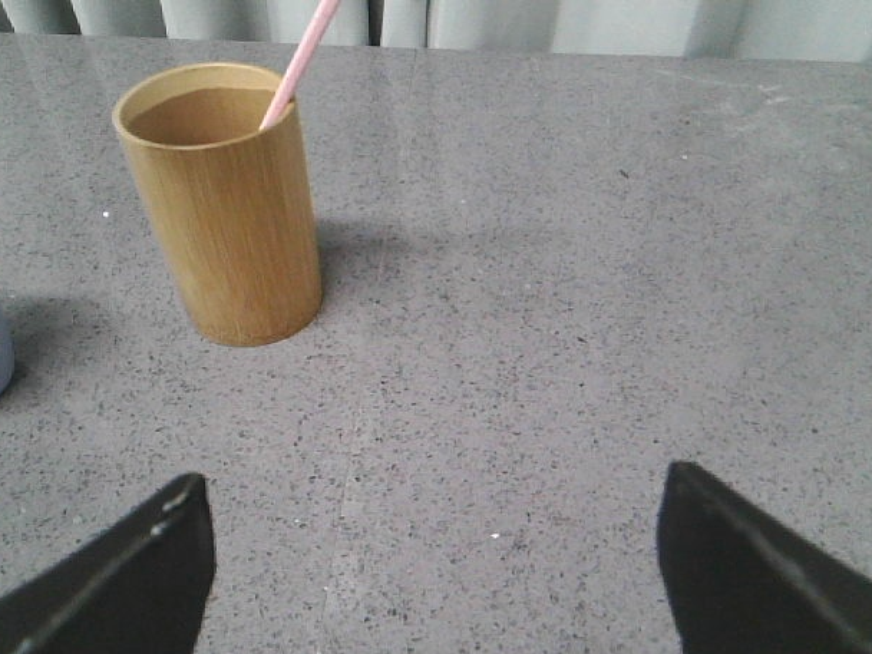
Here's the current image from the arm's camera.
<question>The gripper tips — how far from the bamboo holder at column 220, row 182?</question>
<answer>Distance is 239 mm.</answer>
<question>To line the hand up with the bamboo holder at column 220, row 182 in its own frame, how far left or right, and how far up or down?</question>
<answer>Go 99 mm left and 21 mm up.</answer>
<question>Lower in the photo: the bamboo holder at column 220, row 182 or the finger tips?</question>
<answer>In the photo, the finger tips appear lower than the bamboo holder at column 220, row 182.</answer>
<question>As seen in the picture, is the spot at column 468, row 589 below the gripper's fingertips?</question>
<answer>Yes.</answer>
